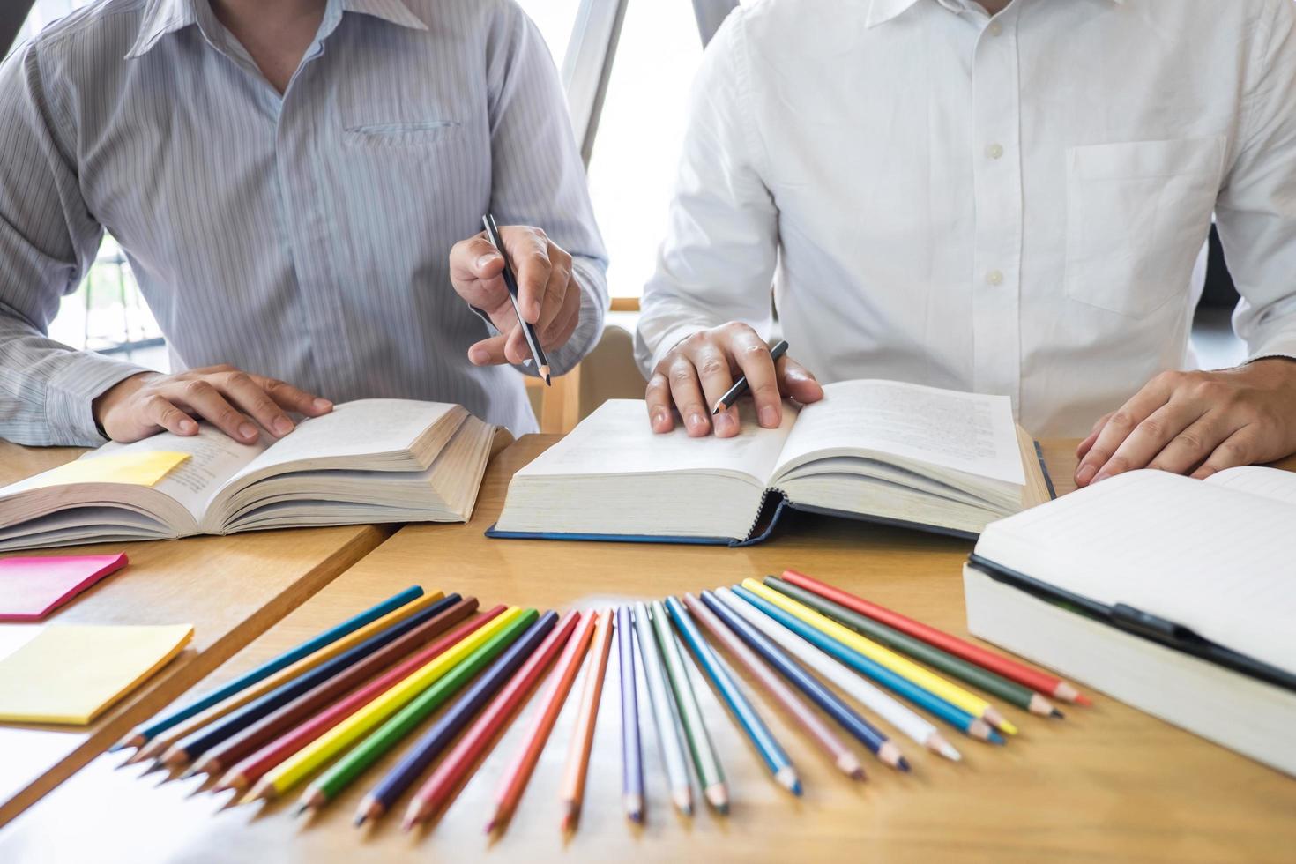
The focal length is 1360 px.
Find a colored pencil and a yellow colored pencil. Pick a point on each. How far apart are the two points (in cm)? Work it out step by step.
Colored pencil: pixel (943, 640), depth ≈ 58.3 cm
Yellow colored pencil: pixel (280, 679), depth ≈ 57.9 cm
Offset in the image plane ≈ 28.4 cm
Depth offset = 58.3 - 57.9 = 0.4 cm
Distance = √(offset in the image plane² + depth offset²) = √(28.4² + 0.4²) = 28.4 cm
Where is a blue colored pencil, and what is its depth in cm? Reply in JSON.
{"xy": [269, 668], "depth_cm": 59.1}
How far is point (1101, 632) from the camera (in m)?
0.55
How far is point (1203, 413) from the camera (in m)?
0.78
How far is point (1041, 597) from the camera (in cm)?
57.3
